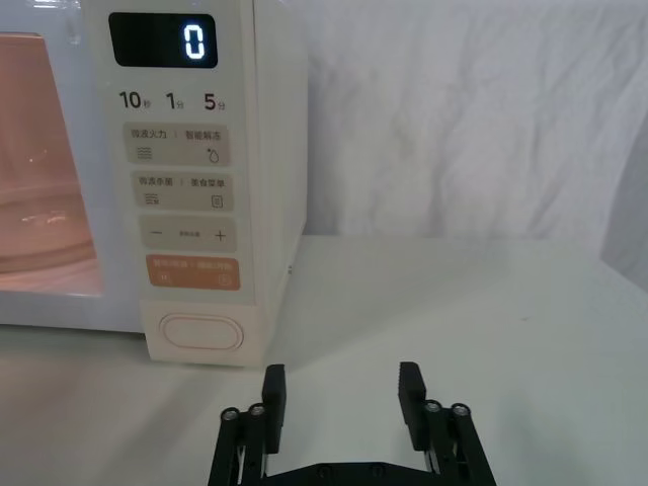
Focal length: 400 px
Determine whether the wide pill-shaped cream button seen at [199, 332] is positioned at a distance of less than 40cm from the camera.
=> yes
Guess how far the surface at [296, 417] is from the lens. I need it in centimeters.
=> 25.9cm
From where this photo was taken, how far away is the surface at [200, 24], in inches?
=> 7.5in
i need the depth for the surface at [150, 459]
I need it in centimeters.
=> 22.8cm
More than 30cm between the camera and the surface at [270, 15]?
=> no
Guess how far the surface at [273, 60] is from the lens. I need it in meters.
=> 0.250m
